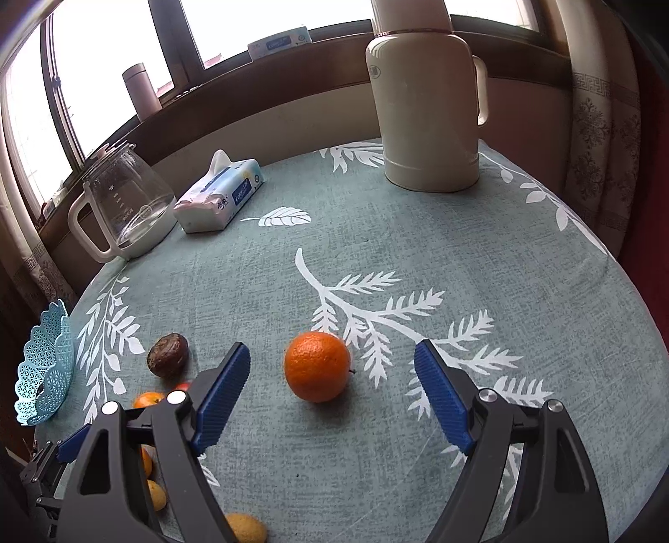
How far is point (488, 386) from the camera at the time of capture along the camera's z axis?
0.116 metres

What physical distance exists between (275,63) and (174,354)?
0.520m

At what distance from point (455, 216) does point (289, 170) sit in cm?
28.1

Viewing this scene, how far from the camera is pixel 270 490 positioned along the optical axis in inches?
4.09

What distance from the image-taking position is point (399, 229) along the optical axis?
224mm

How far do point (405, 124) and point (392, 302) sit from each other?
0.189m

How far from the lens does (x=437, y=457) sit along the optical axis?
100 millimetres

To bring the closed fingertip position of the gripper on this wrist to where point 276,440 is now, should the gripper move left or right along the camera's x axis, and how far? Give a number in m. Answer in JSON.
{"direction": "left", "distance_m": 0.034}

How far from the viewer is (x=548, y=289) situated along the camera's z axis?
14.1 centimetres

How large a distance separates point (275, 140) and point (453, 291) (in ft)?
1.568

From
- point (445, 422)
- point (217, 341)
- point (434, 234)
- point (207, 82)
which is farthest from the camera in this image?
point (207, 82)

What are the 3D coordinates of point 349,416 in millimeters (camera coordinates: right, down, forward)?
(10, 79, 129)

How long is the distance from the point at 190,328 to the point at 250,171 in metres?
0.252

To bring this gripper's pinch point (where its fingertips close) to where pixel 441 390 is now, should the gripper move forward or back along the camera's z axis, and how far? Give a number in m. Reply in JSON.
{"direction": "back", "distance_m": 0.046}

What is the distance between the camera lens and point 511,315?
14.1cm

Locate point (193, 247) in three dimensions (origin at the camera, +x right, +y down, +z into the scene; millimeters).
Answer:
(-181, -37, 301)

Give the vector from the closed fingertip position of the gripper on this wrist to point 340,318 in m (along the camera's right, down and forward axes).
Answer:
(0.004, -0.007, 0.047)

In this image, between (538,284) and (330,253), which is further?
(330,253)

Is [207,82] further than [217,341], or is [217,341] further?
[207,82]

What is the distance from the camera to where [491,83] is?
38.3 centimetres

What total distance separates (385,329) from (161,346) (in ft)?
0.585

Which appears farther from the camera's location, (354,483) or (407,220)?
(407,220)

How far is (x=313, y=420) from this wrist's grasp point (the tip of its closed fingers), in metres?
0.049

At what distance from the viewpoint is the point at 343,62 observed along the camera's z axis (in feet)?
1.236

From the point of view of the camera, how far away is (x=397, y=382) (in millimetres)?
135

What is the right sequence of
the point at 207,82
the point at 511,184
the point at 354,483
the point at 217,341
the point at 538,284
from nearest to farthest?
the point at 354,483 → the point at 538,284 → the point at 217,341 → the point at 511,184 → the point at 207,82

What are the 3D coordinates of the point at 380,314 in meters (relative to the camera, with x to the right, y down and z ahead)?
(0.032, 0.026, 0.171)
